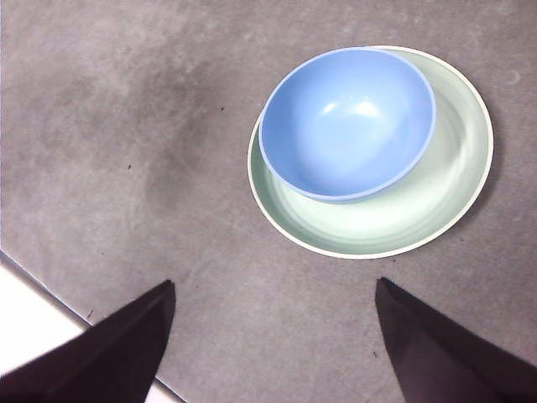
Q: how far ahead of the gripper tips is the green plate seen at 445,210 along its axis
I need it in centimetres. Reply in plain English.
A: 16.3 centimeters more.
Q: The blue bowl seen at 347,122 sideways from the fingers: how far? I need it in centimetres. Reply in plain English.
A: About 6.8 centimeters to the right, I think.
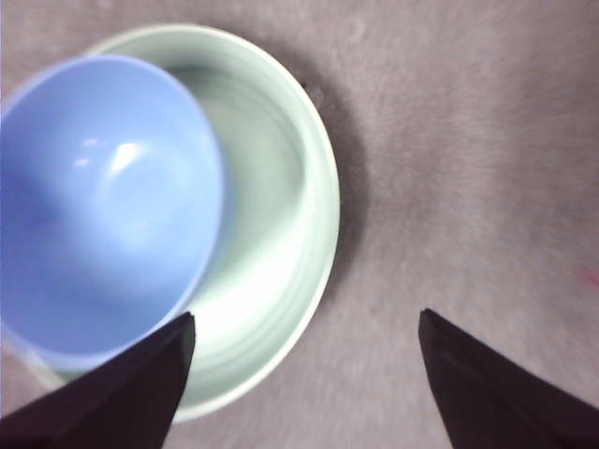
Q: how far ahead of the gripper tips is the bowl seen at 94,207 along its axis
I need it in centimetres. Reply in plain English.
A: 13.0 centimeters more.
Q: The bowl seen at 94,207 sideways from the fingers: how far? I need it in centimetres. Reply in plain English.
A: About 12.4 centimeters to the left, I think.
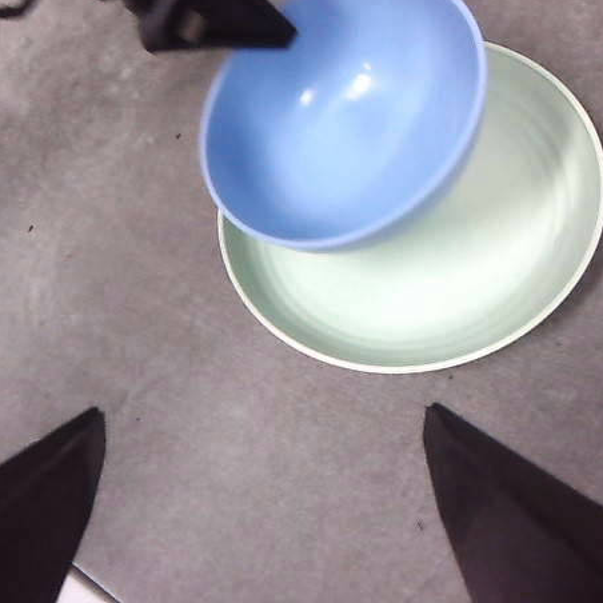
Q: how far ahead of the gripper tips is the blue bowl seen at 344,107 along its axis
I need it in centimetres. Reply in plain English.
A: 23.6 centimeters more.
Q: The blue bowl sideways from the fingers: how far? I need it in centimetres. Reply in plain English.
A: About 4.4 centimeters to the right, I think.
